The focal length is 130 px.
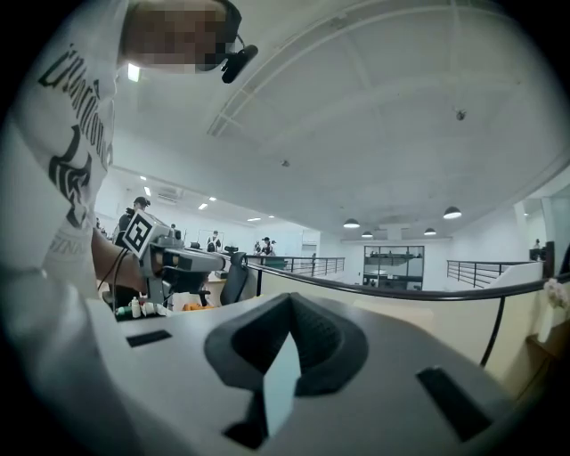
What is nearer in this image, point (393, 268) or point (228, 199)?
point (228, 199)

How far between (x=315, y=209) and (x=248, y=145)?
3191 mm

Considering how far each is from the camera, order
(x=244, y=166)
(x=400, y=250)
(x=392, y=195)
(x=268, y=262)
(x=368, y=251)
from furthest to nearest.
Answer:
(x=368, y=251), (x=400, y=250), (x=392, y=195), (x=268, y=262), (x=244, y=166)

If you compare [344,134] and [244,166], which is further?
[244,166]

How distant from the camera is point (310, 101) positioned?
181.6 centimetres

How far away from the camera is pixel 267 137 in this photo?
8.790ft

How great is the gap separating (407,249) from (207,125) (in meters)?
9.03

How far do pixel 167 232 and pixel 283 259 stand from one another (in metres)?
4.03

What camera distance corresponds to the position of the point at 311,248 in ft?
19.93

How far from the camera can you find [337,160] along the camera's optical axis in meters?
3.25

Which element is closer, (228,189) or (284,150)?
(228,189)

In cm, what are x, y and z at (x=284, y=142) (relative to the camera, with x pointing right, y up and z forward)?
(-16.7, 190.0, 280.7)

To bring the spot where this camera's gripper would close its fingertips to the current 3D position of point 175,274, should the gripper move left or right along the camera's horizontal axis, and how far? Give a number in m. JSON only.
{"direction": "left", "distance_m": 0.203}

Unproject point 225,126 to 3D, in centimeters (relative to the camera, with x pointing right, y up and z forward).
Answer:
(-126.9, 190.5, 207.0)

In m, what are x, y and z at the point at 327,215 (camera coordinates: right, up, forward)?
(1.541, 0.391, 5.671)

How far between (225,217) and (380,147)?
622.7 cm

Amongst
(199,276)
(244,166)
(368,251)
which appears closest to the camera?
(199,276)

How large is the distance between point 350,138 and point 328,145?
537 millimetres

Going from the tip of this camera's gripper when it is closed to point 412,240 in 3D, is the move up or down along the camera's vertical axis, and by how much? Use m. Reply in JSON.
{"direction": "down", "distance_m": 0.680}

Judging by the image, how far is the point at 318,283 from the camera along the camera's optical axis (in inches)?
36.00

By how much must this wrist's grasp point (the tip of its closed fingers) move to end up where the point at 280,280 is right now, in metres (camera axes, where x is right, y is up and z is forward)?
(-0.087, -0.438, 1.009)

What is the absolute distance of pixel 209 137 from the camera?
228.9 centimetres

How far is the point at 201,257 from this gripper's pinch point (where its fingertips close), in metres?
0.16

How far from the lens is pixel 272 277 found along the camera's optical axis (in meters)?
1.19

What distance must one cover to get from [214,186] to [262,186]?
48.43 inches

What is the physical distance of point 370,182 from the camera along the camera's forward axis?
382.8 cm

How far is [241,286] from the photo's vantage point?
3.770 feet
